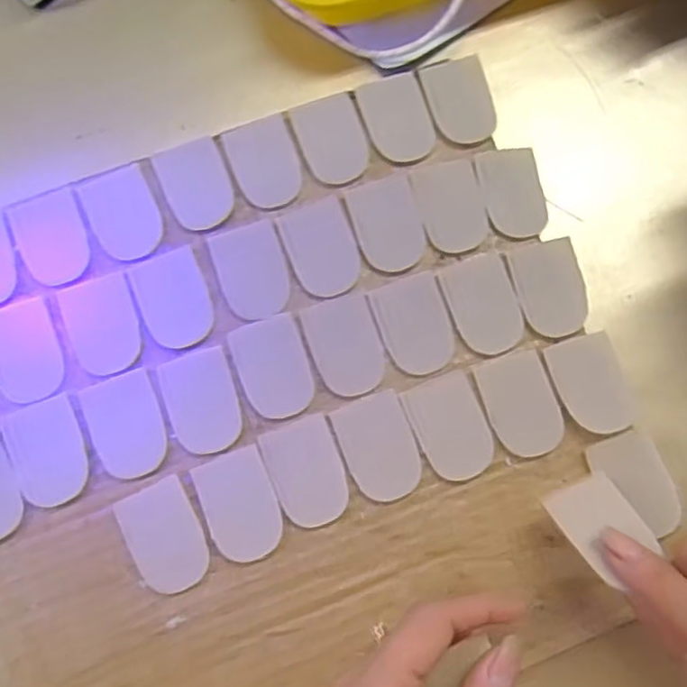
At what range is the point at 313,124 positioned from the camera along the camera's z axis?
0.330 metres

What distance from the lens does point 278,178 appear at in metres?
0.325

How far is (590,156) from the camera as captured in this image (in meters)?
0.339

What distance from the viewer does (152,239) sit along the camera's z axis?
1.041 feet

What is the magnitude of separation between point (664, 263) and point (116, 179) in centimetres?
27.7

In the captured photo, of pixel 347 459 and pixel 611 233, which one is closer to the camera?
pixel 347 459

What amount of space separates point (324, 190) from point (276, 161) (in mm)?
29

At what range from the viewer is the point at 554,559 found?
0.291 metres

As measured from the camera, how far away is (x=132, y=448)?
29.7 centimetres

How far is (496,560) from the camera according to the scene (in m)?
0.291

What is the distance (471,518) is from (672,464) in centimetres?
9.6

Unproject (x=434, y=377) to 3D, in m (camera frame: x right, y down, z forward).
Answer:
(0.043, 0.016, 0.305)

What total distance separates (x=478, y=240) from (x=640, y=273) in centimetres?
8.3

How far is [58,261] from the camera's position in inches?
12.35

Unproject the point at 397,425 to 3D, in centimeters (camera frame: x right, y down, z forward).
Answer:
(2.5, 3.8, 30.0)

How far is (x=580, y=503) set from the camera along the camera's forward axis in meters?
0.270

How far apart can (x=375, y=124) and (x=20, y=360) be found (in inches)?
8.18

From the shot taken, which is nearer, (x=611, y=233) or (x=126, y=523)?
(x=126, y=523)

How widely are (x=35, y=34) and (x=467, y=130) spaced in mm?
239

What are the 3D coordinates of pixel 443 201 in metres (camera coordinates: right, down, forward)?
(0.050, -0.071, 0.323)
